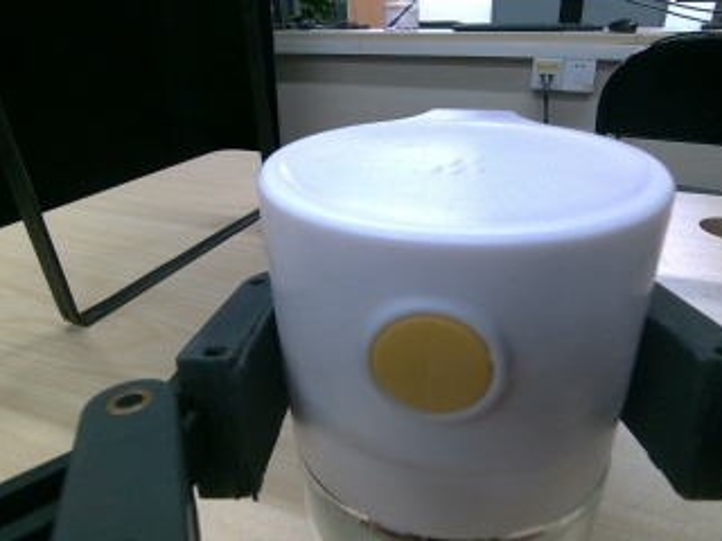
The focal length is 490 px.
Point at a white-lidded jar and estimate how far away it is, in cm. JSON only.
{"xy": [429, 366], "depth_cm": 5.9}
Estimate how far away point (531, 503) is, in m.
0.071
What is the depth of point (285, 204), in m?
0.061
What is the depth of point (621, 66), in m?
0.757
